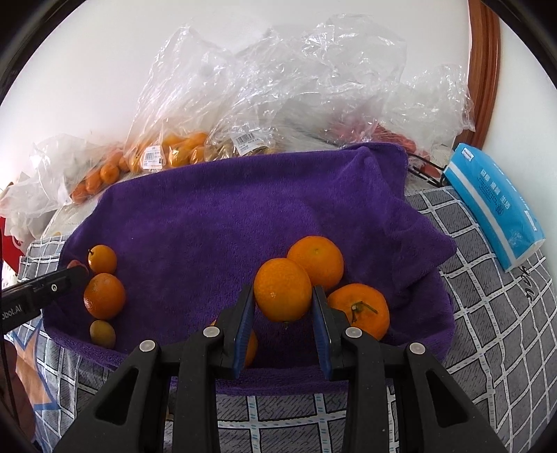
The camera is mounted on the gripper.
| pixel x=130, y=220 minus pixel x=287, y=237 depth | 2.9 centimetres |
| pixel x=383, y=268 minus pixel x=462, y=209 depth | -2.7 centimetres |
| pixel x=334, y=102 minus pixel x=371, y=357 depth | 14.2 centimetres |
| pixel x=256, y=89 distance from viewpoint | 21.7 centimetres |
